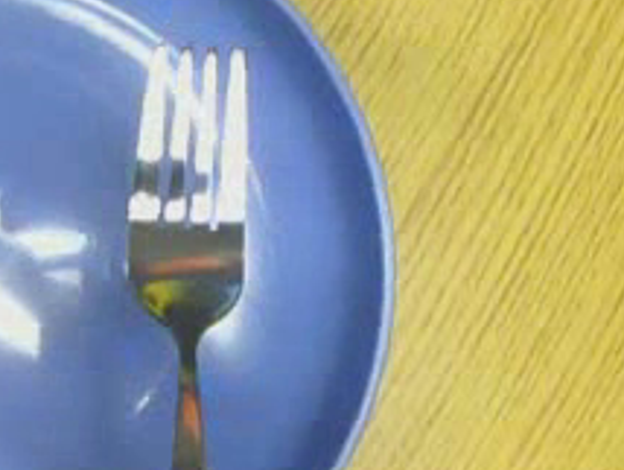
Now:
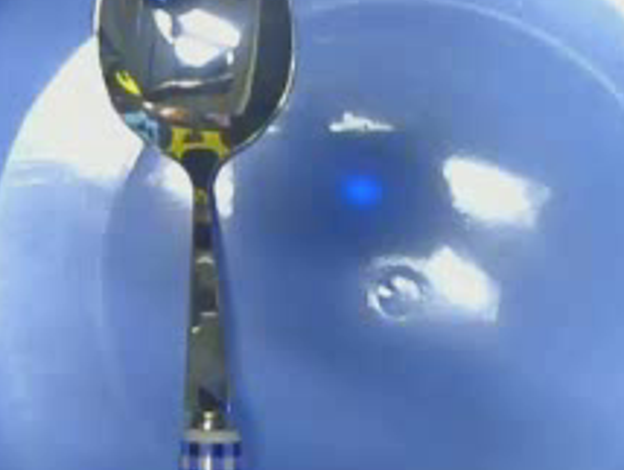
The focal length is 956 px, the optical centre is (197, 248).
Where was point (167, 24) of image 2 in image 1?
out of view
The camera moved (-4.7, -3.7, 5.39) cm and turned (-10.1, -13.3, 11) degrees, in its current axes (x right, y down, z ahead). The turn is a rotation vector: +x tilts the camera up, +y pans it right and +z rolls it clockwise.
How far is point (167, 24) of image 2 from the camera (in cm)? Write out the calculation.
In image 1: out of view, so can't triangulate
Depth by eye ≈ 15.6 cm
